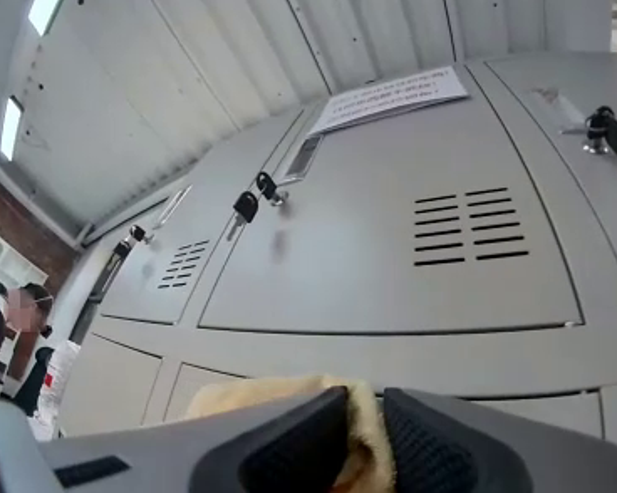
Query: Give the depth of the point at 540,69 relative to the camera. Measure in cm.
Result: About 20.9 cm
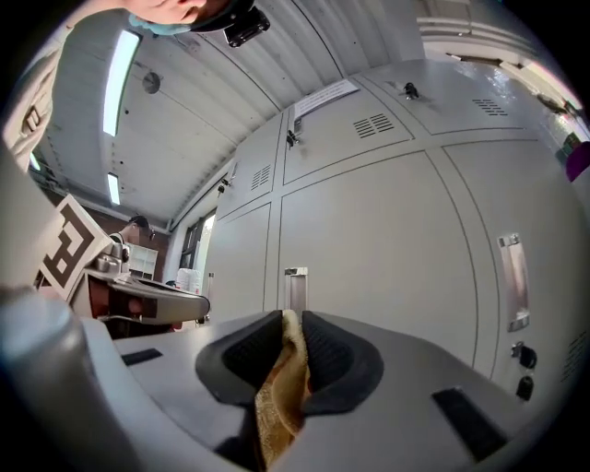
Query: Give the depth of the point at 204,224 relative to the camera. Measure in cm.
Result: About 272.0 cm
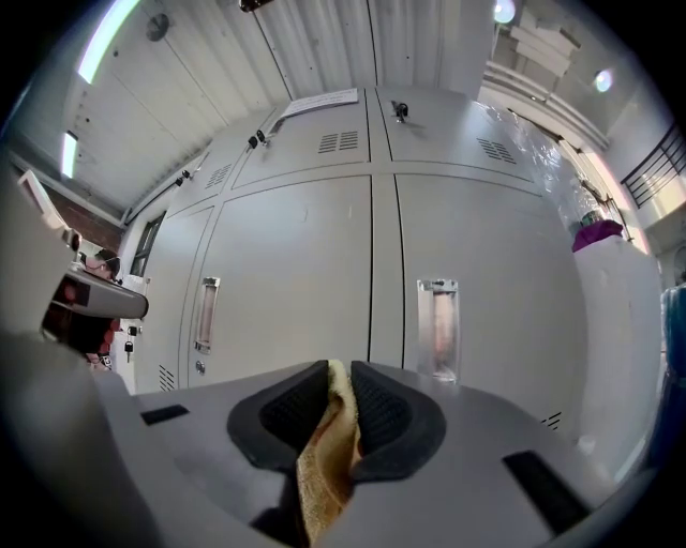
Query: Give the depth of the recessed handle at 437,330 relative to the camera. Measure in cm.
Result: About 13.1 cm
